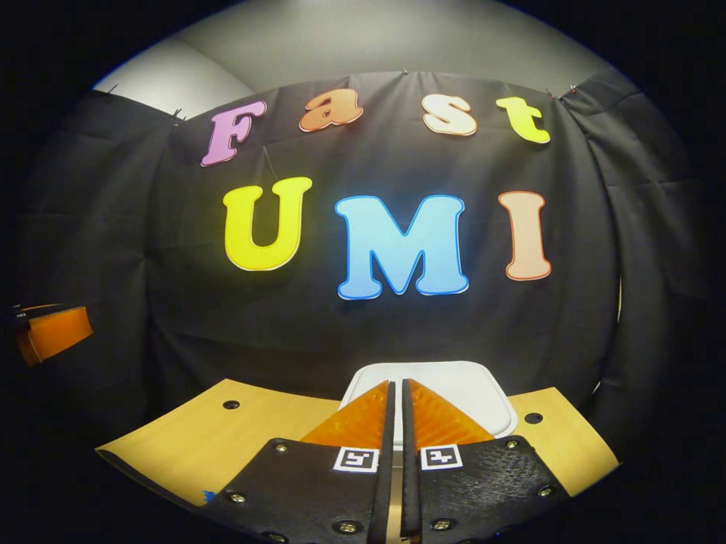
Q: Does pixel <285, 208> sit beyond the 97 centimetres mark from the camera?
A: No.
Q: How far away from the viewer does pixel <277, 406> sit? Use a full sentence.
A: As far as I can tell, pixel <277, 406> is 54.5 centimetres from the camera.
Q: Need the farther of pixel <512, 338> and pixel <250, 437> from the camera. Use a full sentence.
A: Between pixel <250, 437> and pixel <512, 338>, the one that lies farther from the camera is pixel <512, 338>.
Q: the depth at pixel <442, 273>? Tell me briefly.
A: Pixel <442, 273> appears at a camera distance of 59.8 centimetres.
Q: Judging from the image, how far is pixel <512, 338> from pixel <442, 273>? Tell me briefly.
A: The straight-line distance between pixel <512, 338> and pixel <442, 273> is 32.2 centimetres.
